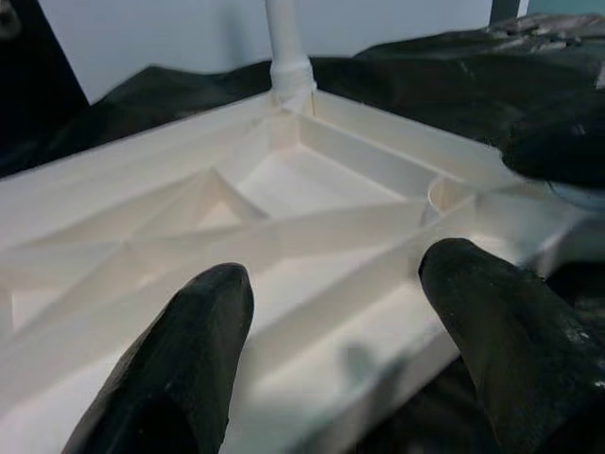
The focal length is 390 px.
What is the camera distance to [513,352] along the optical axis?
0.218ft

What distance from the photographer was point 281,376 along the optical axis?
16.0 centimetres

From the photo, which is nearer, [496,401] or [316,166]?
[496,401]

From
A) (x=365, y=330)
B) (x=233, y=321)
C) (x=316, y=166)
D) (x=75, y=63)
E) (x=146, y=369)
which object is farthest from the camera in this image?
(x=75, y=63)

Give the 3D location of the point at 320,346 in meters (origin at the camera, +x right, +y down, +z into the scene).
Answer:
(0.007, 0.052, 0.171)

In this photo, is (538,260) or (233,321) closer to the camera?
(233,321)

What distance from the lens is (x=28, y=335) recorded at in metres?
0.171

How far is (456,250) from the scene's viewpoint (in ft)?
0.307

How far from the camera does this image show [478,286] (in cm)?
7.8

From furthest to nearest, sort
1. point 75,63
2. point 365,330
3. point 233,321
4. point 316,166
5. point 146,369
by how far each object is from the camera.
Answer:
point 75,63
point 316,166
point 365,330
point 233,321
point 146,369

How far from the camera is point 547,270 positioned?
186 millimetres

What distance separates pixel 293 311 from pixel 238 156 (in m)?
0.186

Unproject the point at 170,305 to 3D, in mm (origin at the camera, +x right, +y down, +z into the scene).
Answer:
(-26, 15, 75)

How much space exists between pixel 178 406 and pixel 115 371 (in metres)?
0.013

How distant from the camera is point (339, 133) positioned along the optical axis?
0.315 m

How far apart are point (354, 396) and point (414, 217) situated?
0.348 ft

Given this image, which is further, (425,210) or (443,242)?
(425,210)

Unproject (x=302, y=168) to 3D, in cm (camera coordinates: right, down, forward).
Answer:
(-0.2, -4.9, 31.9)

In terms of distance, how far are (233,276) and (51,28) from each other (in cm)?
61.8

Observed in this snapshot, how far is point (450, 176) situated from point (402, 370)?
5.15 inches

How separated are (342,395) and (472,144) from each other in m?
0.167

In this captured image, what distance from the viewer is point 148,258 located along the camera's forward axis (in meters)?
0.215

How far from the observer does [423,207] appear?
20.6 cm
